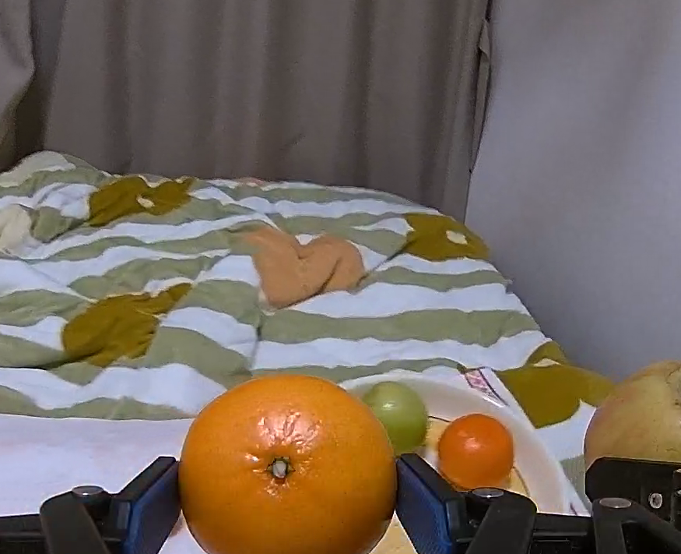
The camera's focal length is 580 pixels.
Is the point at (84, 152) or the point at (437, 494) the nearer one? Use a full sentence.
=> Comparing how far the point at (84, 152) and the point at (437, 494) are from the camera, the nearer is the point at (437, 494).
how far is it the point at (274, 298) to the point at (212, 345)
Use a full sentence.
=> The actual distance between the point at (274, 298) and the point at (212, 345) is close to 19.7 centimetres.
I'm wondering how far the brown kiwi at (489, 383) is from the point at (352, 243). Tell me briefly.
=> No brown kiwi in view, so I can't say.
Is a small mandarin in the frame? Answer yes or no.
=> yes
